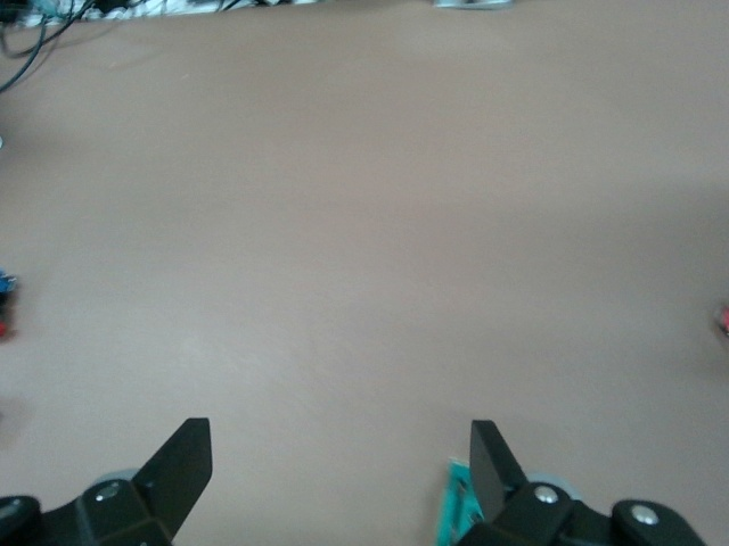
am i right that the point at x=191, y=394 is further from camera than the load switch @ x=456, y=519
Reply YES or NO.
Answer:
YES.
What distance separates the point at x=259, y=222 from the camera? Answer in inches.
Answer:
Around 17.7 inches.
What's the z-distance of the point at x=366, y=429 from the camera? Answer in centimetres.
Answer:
34.3 centimetres, roughly.
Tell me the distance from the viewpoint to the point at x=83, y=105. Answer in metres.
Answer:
About 0.601 metres from the camera.
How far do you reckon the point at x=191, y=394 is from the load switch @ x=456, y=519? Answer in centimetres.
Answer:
Approximately 24.3 centimetres.
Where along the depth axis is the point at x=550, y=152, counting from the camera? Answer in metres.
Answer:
0.408 metres, roughly.
